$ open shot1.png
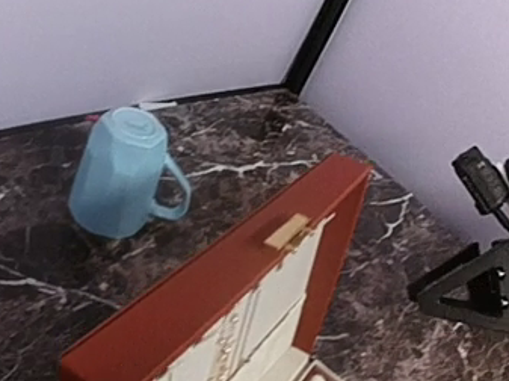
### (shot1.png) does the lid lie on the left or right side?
Left

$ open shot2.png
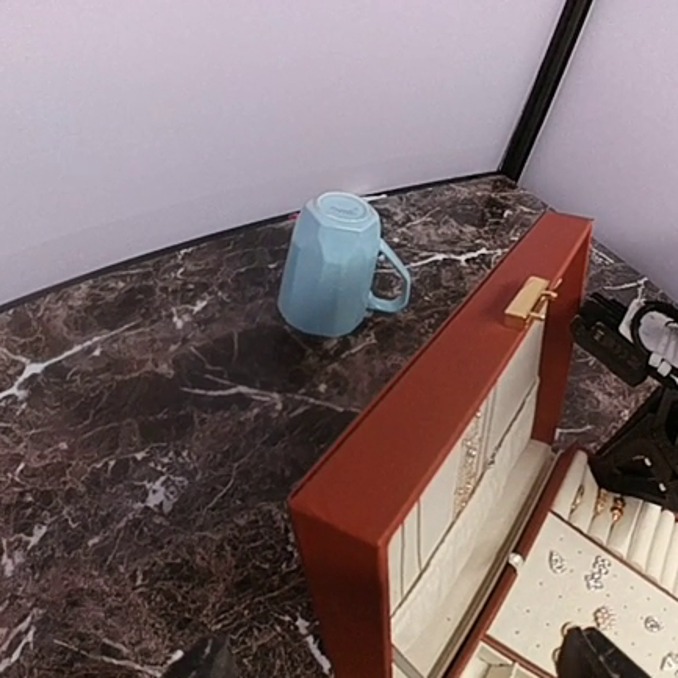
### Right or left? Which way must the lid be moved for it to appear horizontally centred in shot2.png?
Left

